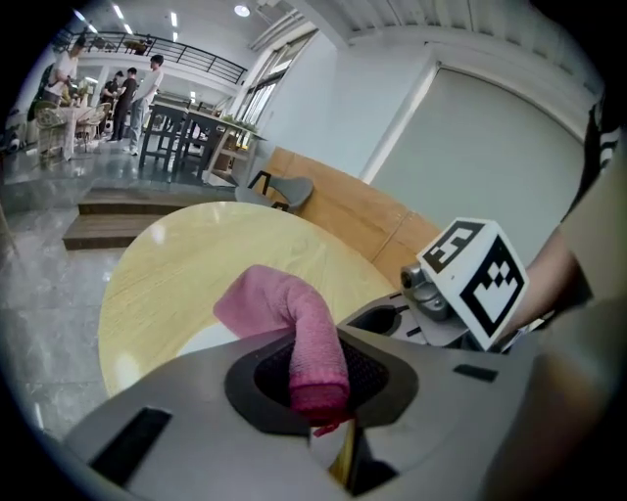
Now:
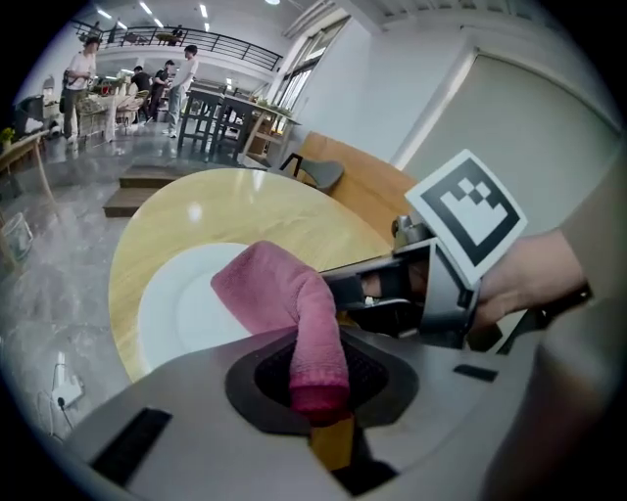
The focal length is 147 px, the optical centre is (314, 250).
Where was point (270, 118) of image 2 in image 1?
[235, 134]
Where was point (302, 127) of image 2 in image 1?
[267, 143]
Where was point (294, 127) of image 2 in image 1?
[259, 143]
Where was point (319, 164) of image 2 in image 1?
[288, 181]
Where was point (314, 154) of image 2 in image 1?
[282, 170]
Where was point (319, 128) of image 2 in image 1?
[286, 144]
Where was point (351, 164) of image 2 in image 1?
[320, 180]
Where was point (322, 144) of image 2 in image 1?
[290, 160]
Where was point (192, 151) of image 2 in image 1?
[154, 170]
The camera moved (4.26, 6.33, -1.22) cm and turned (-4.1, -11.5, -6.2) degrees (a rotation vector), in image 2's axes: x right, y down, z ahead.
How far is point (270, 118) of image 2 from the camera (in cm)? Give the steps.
Same point in image 1: (235, 134)
Lens distortion: too large to triangulate
Depth ~ 204.4 cm
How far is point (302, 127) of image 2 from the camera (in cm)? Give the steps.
Same point in image 1: (267, 143)
Lens distortion: too large to triangulate
Depth ~ 174.8 cm
